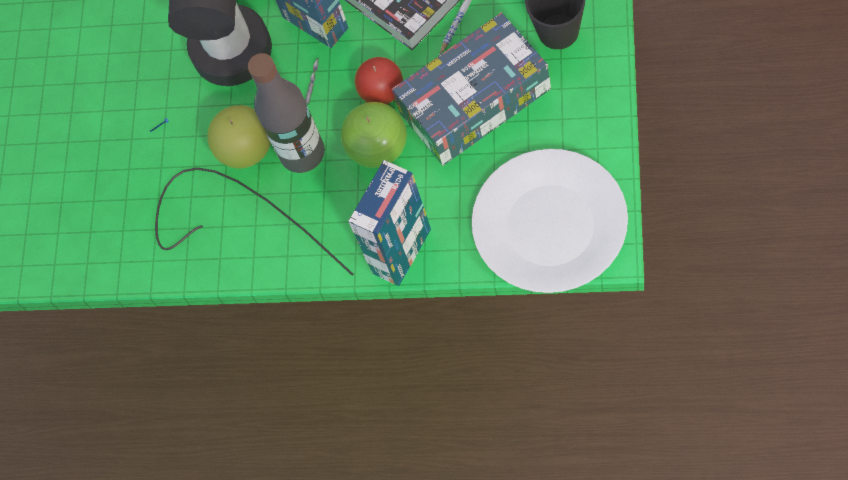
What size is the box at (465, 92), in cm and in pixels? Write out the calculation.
True size ≈ 17.9 cm
Endpoints: (413, 130), (531, 46)
Size in pixels = √((531 − 413)² + (130 − 46)²) = 145 px
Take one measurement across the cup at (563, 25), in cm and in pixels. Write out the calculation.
True size ≈ 5.9 cm
Endpoints: (533, 25), (580, 25)
Size in pixels = 580 − 533 = 47 px
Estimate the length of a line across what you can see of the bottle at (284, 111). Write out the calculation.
True size ≈ 5.9 cm
Endpoints: (261, 123), (305, 101)
Size in pixels = √((305 − 261)² + (123 − 101)²) = 49 px
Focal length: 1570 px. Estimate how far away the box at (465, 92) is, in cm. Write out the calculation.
Distance from the camera = focal length × true size ÷ size in pixels = 1570 × 17.9 ÷ 145 = 193.8 cm
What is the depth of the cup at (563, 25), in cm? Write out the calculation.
Distance from the camera = focal length × true size ÷ size in pixels = 1570 × 5.9 ÷ 47 = 197.1 cm
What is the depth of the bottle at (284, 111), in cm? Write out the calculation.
Distance from the camera = focal length × true size ÷ size in pixels = 1570 × 5.9 ÷ 49 = 189.0 cm
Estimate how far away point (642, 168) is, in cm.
292.7
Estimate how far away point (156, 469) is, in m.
2.831
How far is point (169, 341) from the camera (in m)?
2.922
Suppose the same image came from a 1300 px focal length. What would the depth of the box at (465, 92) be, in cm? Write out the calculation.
Distance from the camera = focal length × true size ÷ size in pixels = 1300 × 17.9 ÷ 145 = 160.5 cm
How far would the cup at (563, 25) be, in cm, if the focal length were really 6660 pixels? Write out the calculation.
Distance from the camera = focal length × true size ÷ size in pixels = 6660 × 5.9 ÷ 47 = 836.0 cm
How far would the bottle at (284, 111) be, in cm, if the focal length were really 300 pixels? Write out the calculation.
Distance from the camera = focal length × true size ÷ size in pixels = 300 × 5.9 ÷ 49 = 36.1 cm
